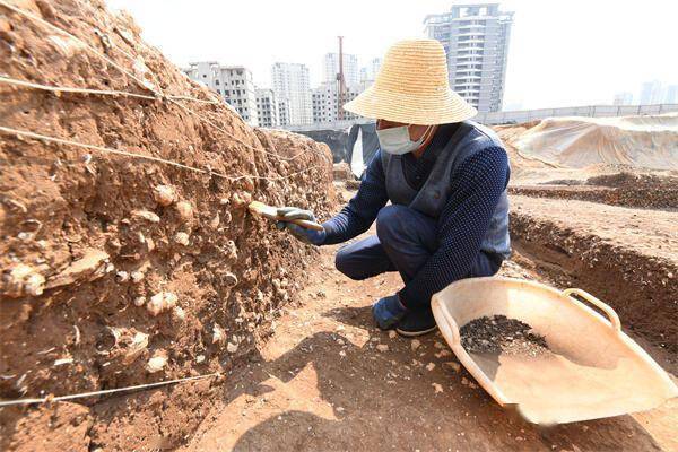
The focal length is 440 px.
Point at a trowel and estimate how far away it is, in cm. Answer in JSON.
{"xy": [277, 217], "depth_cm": 119.4}
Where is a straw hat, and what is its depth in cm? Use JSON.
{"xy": [413, 87], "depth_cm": 115.2}
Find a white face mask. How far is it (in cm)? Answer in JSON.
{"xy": [398, 140], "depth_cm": 119.5}
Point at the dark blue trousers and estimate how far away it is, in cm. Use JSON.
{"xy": [401, 248], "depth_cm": 128.4}
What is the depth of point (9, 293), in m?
0.67
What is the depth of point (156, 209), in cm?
92.9
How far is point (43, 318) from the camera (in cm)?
72.7
